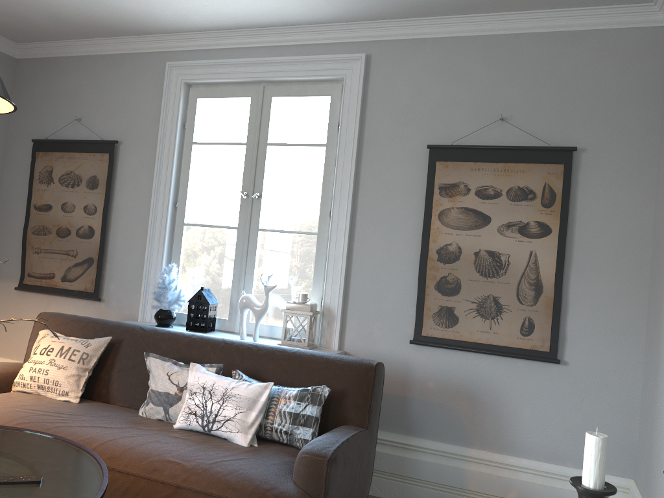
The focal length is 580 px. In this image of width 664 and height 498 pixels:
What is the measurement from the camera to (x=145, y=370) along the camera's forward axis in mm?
3111

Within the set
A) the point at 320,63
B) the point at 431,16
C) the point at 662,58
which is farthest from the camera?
the point at 320,63

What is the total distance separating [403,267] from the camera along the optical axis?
10.9 feet

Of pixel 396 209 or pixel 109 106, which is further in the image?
pixel 109 106

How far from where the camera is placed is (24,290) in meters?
4.24

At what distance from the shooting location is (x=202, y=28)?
3774mm

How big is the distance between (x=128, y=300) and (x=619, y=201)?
312 centimetres

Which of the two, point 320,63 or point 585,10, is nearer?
point 585,10

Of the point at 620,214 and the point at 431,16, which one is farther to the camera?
the point at 431,16

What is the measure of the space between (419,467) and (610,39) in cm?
252

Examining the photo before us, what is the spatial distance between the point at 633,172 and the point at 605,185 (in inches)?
5.7

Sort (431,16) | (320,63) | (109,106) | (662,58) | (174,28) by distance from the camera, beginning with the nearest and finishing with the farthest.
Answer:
(662,58)
(431,16)
(320,63)
(174,28)
(109,106)

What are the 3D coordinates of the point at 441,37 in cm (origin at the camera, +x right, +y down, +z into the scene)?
(63, -121, 334)

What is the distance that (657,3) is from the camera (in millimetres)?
2882

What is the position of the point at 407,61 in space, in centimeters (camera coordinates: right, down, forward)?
(45, -109, 340)

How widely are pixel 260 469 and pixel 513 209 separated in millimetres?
1852

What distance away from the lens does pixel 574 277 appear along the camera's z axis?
3.01 meters

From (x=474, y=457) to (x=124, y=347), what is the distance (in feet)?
6.58

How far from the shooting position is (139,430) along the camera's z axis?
102 inches

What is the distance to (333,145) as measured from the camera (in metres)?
3.57

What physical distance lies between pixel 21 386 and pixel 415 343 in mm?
2158

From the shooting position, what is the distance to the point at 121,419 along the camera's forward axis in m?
2.75

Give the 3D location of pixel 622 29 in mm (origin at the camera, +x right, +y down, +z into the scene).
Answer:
(1525, -1132, 3016)
